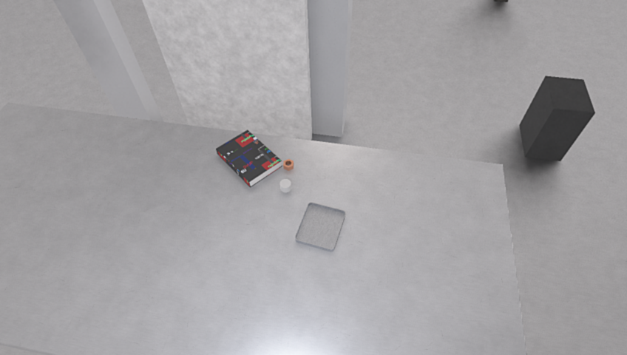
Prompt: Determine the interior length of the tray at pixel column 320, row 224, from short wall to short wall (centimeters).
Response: Around 13.0cm.

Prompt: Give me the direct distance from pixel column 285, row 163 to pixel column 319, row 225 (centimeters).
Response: Around 25.0cm.

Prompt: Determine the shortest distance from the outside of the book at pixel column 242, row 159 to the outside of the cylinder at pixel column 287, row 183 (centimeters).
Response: Around 6.0cm.

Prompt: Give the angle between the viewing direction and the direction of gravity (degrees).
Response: Around 38°.

